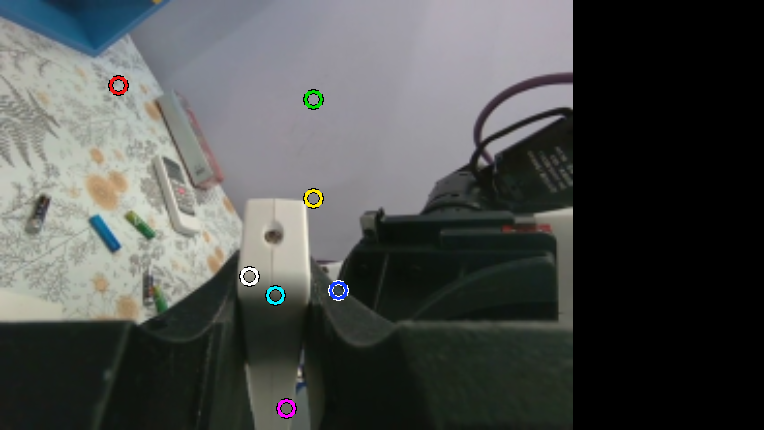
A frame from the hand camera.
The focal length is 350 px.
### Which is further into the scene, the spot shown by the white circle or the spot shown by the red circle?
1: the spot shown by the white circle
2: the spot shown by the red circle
2

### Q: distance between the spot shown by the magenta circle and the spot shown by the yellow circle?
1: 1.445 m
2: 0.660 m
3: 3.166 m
2

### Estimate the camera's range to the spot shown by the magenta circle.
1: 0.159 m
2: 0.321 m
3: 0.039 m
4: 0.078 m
1

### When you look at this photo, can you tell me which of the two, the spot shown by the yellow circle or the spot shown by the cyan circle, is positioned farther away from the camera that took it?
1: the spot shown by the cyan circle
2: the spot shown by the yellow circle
2

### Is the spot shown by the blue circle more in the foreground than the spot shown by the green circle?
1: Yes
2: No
1

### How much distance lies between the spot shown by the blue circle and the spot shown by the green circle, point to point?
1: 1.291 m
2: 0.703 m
2

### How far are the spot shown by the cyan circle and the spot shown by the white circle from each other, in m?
0.008 m

